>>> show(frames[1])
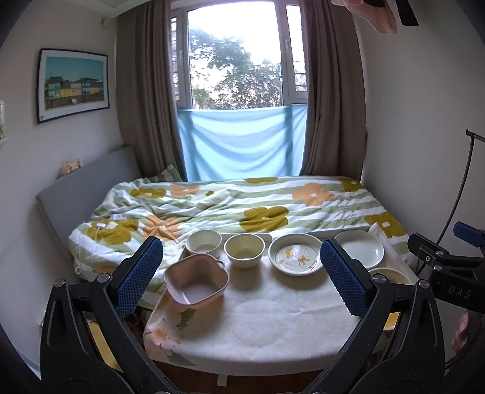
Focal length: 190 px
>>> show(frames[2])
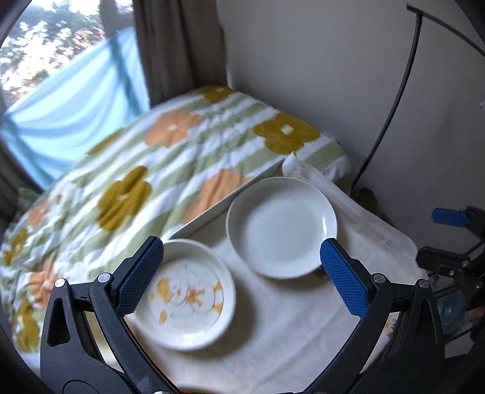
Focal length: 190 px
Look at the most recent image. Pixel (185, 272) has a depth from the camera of 272 mm.
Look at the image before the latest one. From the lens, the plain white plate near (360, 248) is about 505 mm away.
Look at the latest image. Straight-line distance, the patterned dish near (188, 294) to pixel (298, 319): 173 mm.
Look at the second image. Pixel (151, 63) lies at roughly 858 mm from the camera.
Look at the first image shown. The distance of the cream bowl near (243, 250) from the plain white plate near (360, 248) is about 390 mm.
